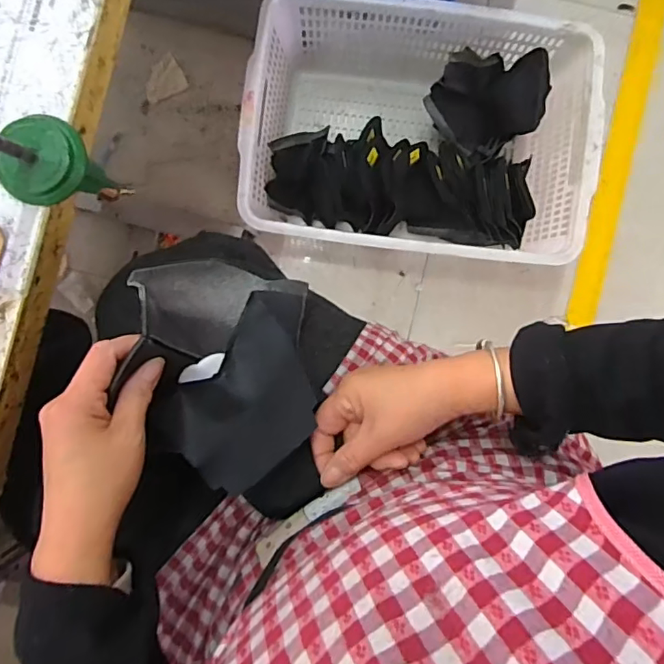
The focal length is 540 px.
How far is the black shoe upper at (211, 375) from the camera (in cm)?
41.4
